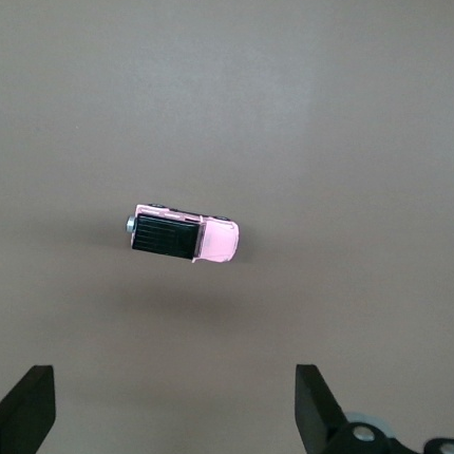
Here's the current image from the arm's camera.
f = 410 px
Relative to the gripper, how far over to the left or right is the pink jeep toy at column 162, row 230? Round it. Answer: left: 3 centimetres
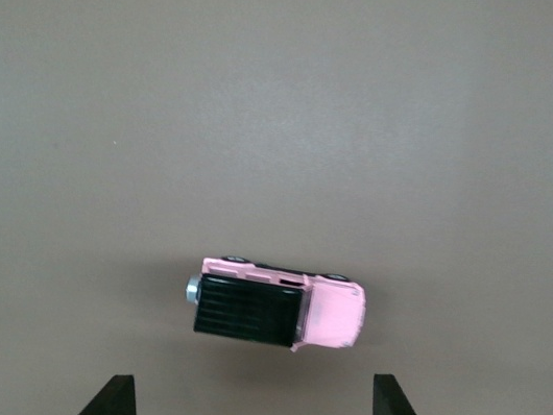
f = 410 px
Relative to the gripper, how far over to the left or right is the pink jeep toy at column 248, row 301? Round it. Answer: left: 1 centimetre
